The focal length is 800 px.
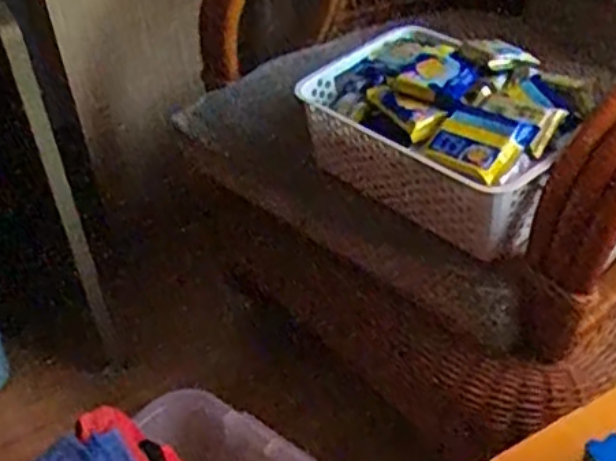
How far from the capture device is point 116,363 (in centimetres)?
131.1

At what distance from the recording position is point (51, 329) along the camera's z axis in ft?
4.152

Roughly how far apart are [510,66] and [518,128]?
0.436 feet

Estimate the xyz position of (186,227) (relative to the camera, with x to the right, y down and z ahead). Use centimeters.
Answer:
(-19.7, -0.6, 130.0)

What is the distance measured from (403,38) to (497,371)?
0.425 meters

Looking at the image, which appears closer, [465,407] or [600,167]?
[600,167]

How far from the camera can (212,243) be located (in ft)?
4.268

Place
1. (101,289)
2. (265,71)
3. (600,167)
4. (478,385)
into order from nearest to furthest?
(600,167) → (478,385) → (265,71) → (101,289)

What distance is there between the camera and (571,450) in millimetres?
558

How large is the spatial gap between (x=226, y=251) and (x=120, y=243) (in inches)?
6.97

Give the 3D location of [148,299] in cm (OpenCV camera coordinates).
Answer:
(-26.4, 11.4, 132.3)

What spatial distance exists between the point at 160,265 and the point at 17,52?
0.463 m

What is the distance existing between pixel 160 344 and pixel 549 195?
74.3 cm

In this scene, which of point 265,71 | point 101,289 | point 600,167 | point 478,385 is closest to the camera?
point 600,167

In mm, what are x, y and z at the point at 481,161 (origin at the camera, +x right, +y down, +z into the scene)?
(168, -67, 785)

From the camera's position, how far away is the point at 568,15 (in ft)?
4.321

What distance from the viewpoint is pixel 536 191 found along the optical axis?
31.46 inches

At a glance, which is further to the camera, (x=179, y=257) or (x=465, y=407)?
(x=179, y=257)

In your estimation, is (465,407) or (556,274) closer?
(556,274)

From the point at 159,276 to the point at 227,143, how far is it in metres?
0.253

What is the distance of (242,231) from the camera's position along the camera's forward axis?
1279 millimetres

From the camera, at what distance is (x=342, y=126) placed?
0.898 metres

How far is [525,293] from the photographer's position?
840mm
